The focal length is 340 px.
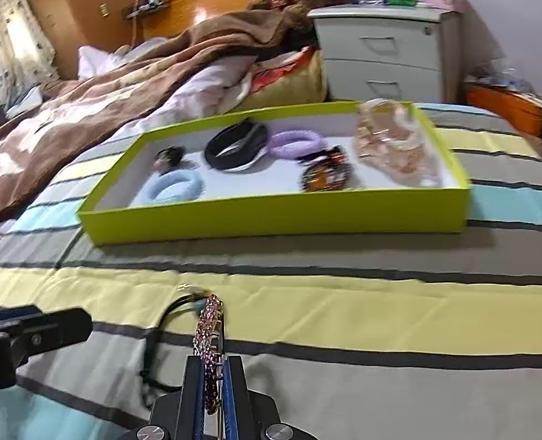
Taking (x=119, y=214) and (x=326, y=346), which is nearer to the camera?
(x=326, y=346)

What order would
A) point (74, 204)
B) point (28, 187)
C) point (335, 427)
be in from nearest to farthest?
point (335, 427)
point (74, 204)
point (28, 187)

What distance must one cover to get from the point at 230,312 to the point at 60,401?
11.1cm

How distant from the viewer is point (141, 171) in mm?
327

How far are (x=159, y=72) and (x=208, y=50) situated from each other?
0.293 metres

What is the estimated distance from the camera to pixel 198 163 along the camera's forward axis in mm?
322

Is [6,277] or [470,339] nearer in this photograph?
[470,339]

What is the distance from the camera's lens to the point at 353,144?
302 mm

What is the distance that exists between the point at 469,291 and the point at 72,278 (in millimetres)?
267

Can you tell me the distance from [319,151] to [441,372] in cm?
19.7

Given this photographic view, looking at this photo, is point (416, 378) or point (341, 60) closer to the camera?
point (416, 378)

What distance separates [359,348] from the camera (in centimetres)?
14.9

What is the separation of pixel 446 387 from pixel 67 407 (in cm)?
19.3

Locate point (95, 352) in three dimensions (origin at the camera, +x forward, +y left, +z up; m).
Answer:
(0.167, 0.100, -0.075)

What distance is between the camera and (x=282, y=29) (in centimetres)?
105.3

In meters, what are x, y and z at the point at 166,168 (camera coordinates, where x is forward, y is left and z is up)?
(0.315, 0.098, 0.052)

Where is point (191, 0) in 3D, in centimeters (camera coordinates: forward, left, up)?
(162.2, 37.6, 127.8)

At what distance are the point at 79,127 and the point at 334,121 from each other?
0.664 meters

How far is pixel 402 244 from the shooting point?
0.652ft

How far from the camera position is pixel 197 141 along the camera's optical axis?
0.344 m

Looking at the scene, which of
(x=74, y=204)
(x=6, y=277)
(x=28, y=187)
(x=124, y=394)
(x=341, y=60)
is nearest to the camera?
(x=124, y=394)

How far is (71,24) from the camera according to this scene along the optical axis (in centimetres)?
167.3

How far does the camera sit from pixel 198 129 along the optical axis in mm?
338
